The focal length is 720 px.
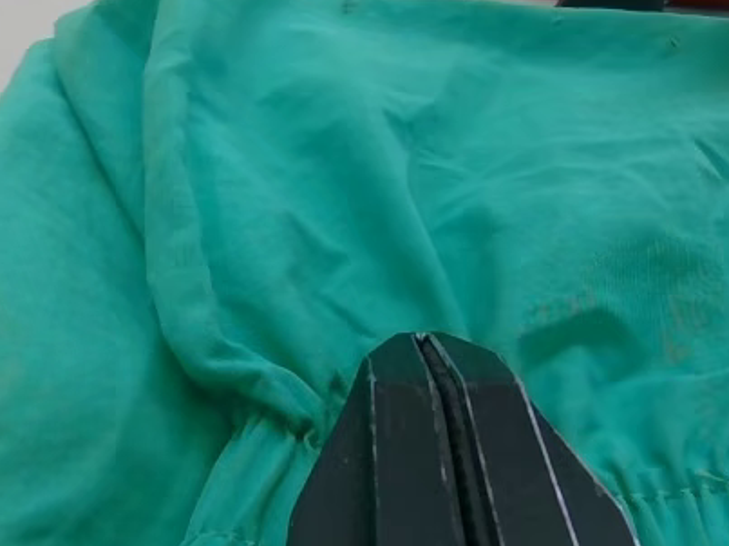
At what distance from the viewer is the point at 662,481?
85 millimetres

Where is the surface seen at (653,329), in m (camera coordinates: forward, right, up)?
(0.106, 0.043, -0.008)

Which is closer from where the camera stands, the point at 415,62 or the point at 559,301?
the point at 559,301

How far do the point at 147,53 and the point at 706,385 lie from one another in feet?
0.395

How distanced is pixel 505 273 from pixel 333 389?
3.6 cm

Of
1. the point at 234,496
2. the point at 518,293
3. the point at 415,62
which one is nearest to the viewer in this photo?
the point at 234,496

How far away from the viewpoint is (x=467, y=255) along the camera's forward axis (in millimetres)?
120

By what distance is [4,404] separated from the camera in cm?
7.9

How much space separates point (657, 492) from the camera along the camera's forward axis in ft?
0.276

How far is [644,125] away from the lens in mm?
159

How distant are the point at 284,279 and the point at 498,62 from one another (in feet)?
0.332

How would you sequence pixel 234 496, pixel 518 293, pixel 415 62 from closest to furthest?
pixel 234 496, pixel 518 293, pixel 415 62

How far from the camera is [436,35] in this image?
187 millimetres

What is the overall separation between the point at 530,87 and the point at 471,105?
21 millimetres

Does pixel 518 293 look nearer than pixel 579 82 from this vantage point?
Yes

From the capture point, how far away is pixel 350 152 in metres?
0.129

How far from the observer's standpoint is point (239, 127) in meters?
0.135

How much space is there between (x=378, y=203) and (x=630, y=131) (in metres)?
0.068

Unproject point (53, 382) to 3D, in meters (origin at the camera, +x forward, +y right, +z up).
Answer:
(0.084, -0.037, -0.013)

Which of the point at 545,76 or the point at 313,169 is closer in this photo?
the point at 313,169

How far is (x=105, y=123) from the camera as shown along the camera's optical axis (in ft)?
0.422

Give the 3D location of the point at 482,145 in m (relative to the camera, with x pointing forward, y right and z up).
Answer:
(0.149, 0.024, 0.026)

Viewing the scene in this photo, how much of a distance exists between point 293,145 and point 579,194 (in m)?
0.052
